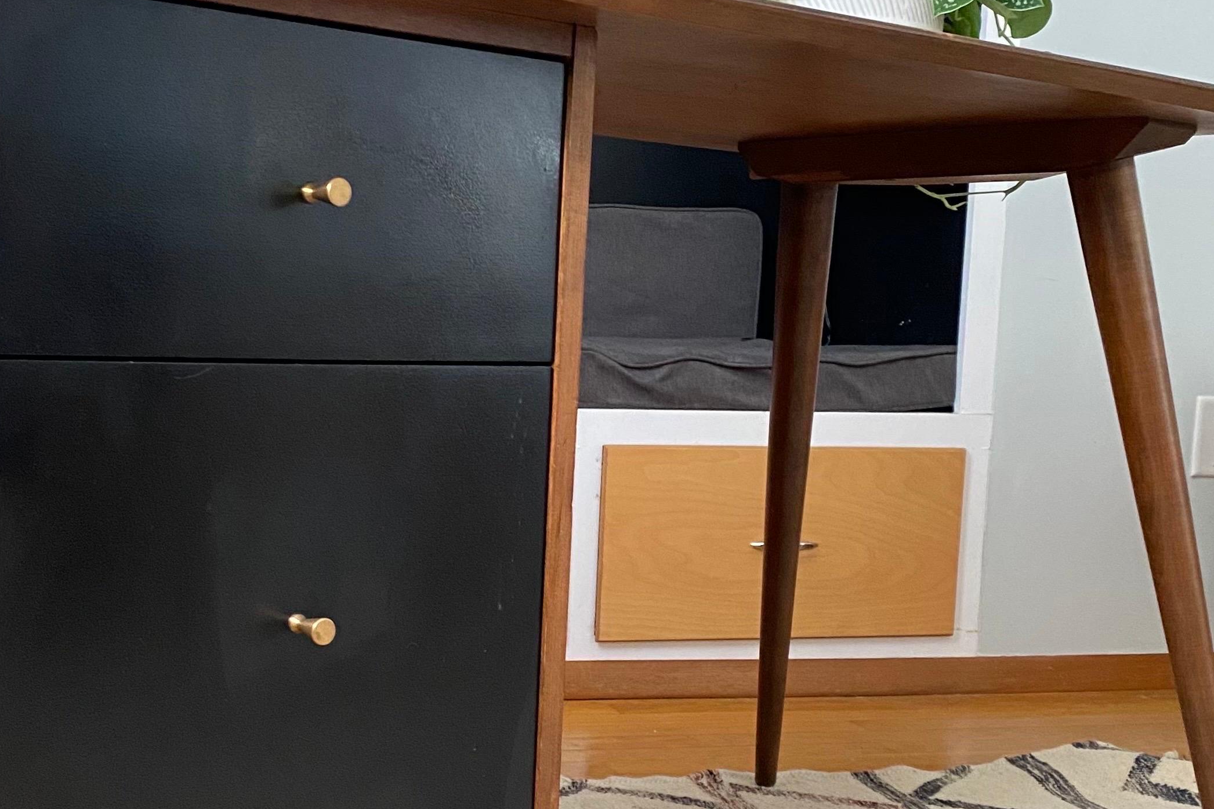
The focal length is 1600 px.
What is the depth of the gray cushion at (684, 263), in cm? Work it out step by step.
Edge pixels: (585, 271), (760, 271)
Actual size ≈ 27.4 cm
Size in pixels = 760 − 585 = 175 px
Depth = focal length × actual size ÷ size in pixels = 1600 × 27.4 ÷ 175 = 250.5 cm
